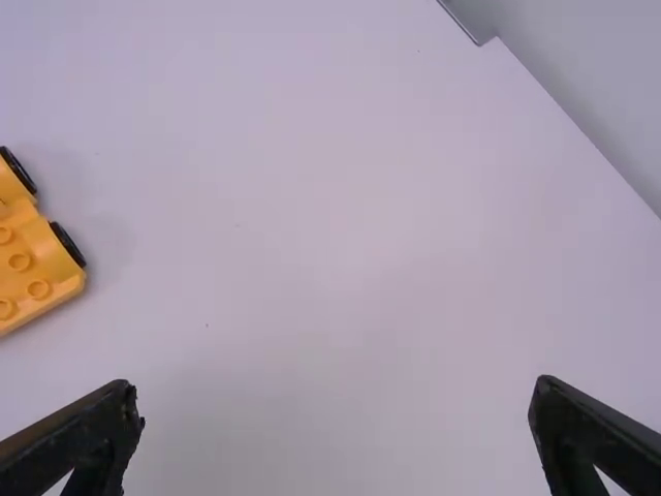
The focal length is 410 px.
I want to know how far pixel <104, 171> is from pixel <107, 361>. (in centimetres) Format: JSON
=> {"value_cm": 10.8}
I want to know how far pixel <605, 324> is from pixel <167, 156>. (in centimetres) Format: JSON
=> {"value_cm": 34.1}
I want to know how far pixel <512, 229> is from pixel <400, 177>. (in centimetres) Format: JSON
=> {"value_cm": 9.9}
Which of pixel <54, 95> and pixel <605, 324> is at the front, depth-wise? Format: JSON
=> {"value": "pixel <54, 95>"}
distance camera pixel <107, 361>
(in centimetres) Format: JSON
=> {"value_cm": 20.6}
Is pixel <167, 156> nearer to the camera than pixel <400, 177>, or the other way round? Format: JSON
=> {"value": "pixel <167, 156>"}
